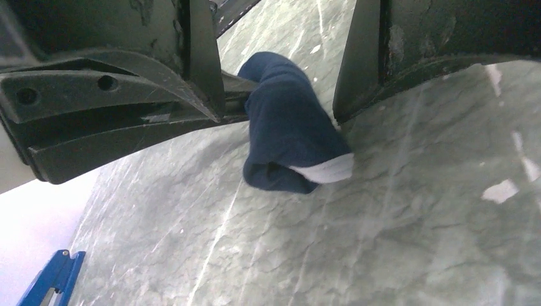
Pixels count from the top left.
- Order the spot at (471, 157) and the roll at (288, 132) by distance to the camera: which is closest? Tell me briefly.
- It's the spot at (471, 157).
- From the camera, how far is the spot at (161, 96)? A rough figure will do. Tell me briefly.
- Depth: 151 mm.
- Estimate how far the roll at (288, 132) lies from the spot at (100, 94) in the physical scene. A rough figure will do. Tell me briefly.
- I'd say 98 mm.
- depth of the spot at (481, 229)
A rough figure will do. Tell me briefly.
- Looks like 88 mm.
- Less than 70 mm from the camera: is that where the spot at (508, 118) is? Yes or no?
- No
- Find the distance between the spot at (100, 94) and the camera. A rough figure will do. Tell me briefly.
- 140 mm, roughly.
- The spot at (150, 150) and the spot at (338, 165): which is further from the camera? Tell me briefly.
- The spot at (150, 150) lies farther out.
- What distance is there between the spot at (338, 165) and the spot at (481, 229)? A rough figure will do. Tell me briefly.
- Somewhere around 59 mm.
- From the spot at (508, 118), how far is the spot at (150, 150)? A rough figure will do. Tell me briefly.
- Roughly 359 mm.
